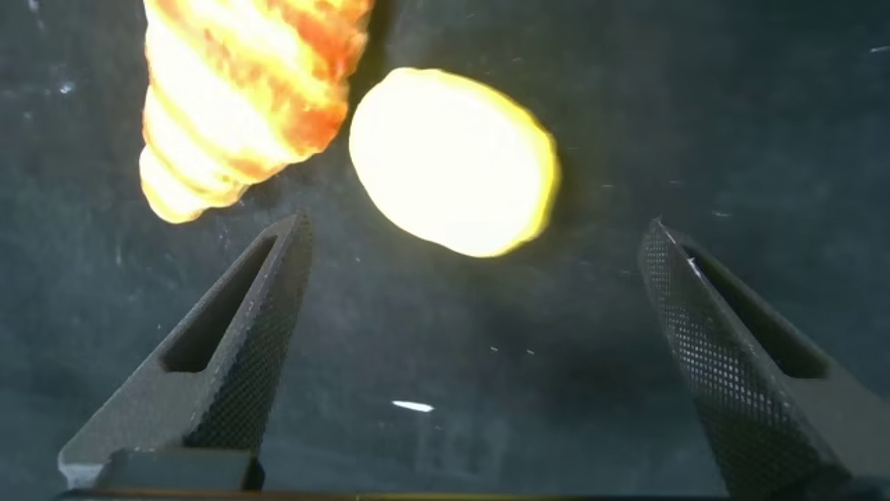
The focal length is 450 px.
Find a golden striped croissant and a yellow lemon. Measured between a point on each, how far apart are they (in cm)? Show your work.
Golden striped croissant: at (252, 57), depth ≈ 15.4 cm
Yellow lemon: at (452, 150), depth ≈ 14.9 cm
Gap in the image plane ≈ 7.6 cm
Depth gap = 15.4 - 14.9 = 0.5 cm
Straight-line distance = √(gap in the image plane² + depth gap²) = √(7.6² + 0.5²) = 7.6 cm
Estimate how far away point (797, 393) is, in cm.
7.5
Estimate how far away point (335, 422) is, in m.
0.267
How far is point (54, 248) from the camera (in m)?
0.250
